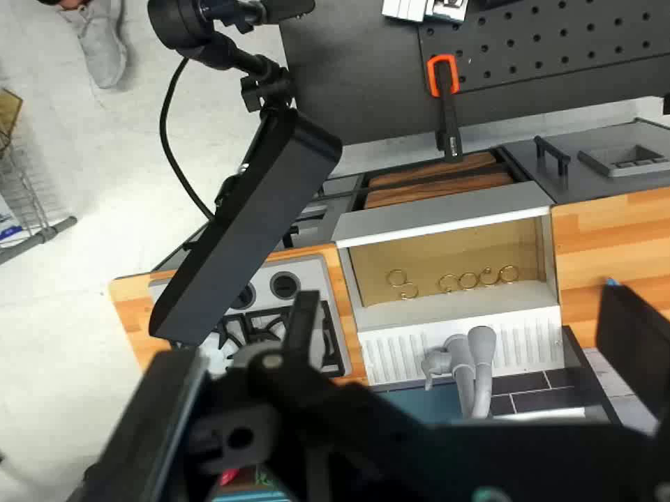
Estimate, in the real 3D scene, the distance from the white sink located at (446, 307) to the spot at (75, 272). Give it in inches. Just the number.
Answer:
49.7
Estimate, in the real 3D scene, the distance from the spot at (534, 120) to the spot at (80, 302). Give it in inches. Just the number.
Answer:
57.6
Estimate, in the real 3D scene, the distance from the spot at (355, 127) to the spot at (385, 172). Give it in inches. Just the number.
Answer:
31.1
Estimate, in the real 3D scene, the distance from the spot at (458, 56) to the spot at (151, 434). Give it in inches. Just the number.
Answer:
20.2
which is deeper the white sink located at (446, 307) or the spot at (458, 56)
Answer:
white sink located at (446, 307)
